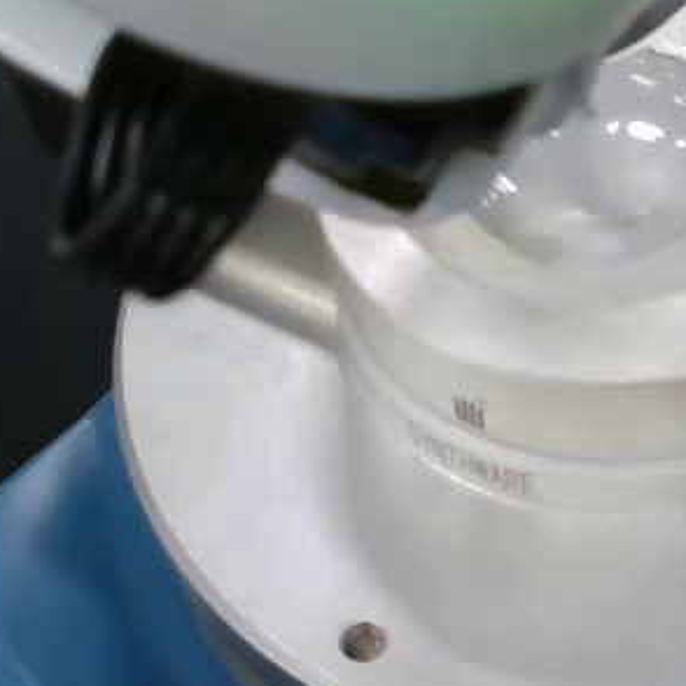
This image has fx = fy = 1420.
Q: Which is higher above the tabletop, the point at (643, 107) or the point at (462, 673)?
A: point at (643, 107)
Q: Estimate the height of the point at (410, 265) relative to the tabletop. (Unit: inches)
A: 4.7
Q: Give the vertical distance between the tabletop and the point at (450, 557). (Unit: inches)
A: 3.6
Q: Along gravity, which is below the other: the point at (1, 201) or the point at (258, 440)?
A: point at (1, 201)
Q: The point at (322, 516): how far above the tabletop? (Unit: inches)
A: 3.6
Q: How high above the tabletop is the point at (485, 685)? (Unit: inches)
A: 3.6
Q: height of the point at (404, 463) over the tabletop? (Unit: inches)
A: 3.6
